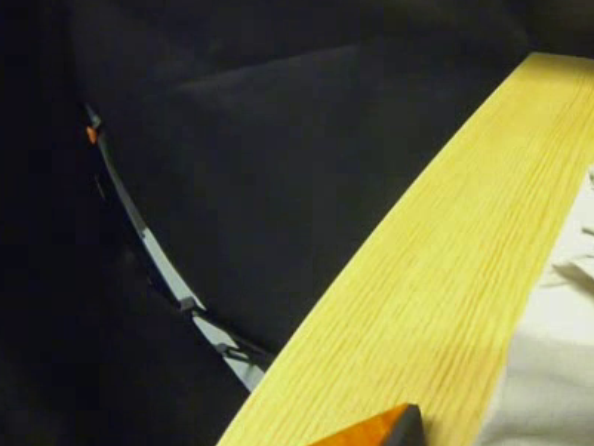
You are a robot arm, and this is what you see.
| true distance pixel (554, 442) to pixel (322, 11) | 17.1 inches |
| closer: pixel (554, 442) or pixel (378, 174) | pixel (554, 442) |
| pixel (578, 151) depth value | 9.5 inches |
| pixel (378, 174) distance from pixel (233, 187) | 7.1 inches |
